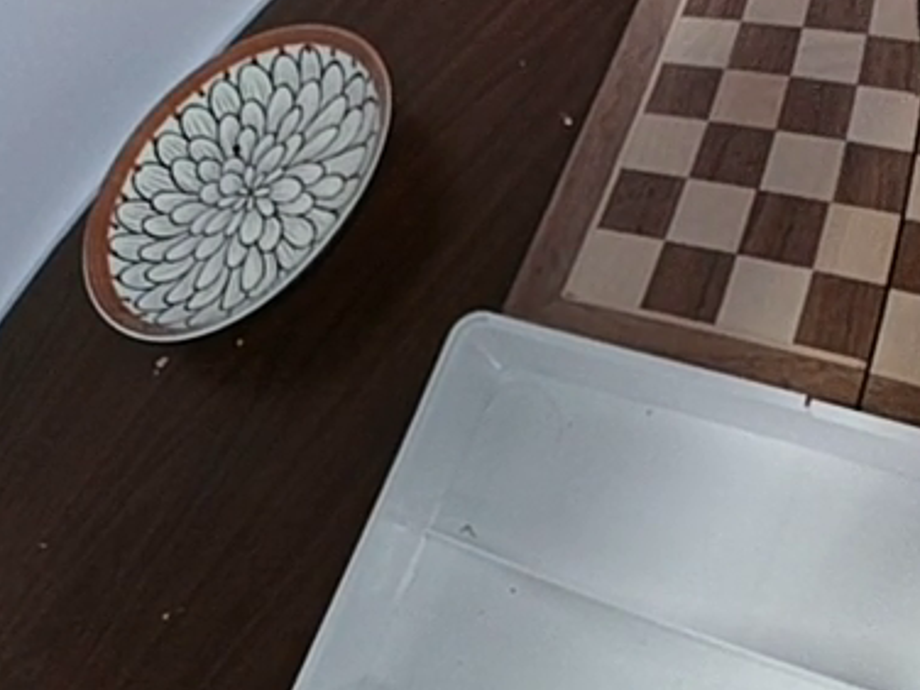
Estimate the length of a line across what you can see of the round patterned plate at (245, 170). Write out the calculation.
True size ≈ 20.5 cm
Edges: (102, 315), (370, 47)
Size in pixels = √((370 − 102)² + (315 − 47)²) = 379 px
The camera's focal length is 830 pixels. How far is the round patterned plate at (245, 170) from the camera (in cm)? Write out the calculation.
Distance = focal length × true size ÷ size in pixels = 830 × 20.5 ÷ 379 = 44.9 cm
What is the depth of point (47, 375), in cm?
48.2
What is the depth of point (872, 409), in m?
0.252
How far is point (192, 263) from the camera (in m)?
0.448
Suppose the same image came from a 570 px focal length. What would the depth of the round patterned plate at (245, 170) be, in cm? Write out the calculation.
Distance = focal length × true size ÷ size in pixels = 570 × 20.5 ÷ 379 = 30.8 cm
